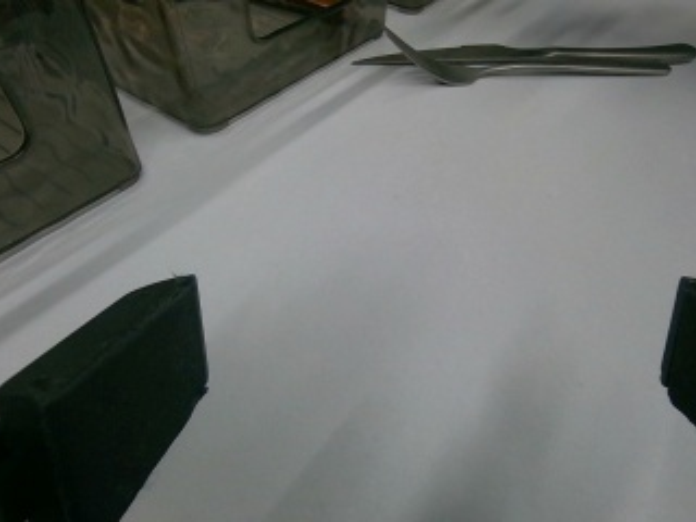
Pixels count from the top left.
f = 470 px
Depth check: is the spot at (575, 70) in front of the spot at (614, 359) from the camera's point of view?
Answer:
no
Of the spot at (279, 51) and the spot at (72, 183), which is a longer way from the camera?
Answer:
the spot at (279, 51)
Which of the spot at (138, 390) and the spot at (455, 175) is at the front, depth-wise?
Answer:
the spot at (138, 390)
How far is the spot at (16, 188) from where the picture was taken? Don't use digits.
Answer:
seventeen centimetres
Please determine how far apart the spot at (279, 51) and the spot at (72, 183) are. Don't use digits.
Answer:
eleven centimetres
